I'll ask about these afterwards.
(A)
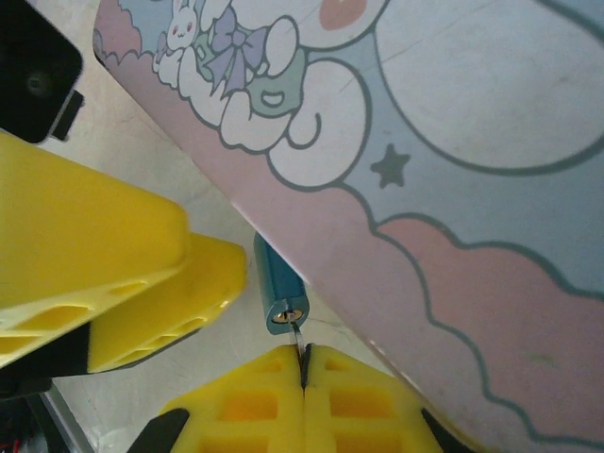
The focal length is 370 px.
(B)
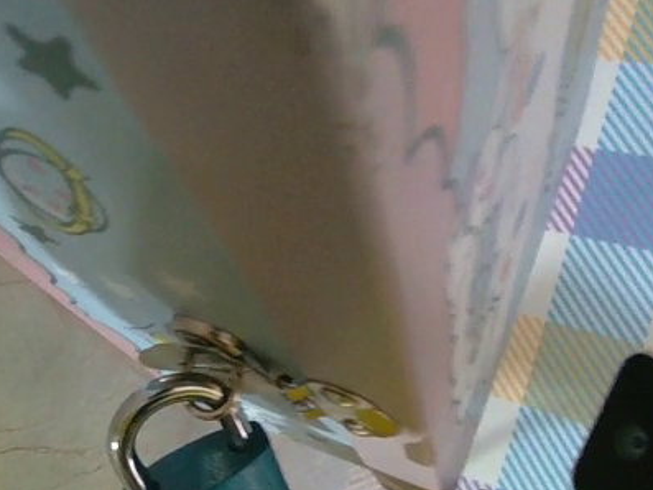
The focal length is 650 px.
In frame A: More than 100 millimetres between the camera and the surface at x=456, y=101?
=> no
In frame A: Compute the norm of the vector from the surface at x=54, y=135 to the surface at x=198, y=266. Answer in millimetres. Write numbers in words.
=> eighty-eight millimetres
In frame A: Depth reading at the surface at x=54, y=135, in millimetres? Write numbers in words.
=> one hundred forty-seven millimetres
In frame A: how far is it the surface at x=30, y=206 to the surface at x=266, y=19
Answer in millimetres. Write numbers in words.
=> fifty-five millimetres
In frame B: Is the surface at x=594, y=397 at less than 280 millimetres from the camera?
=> no
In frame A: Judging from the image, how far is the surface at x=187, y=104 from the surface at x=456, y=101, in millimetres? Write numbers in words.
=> sixty millimetres
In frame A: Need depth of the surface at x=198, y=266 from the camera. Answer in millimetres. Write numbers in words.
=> one hundred sixteen millimetres
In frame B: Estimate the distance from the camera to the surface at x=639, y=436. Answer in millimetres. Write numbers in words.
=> one hundred fifty-five millimetres
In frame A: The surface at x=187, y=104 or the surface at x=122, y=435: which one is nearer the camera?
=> the surface at x=187, y=104
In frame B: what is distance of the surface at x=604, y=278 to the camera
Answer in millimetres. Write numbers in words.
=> six hundred sixty-five millimetres
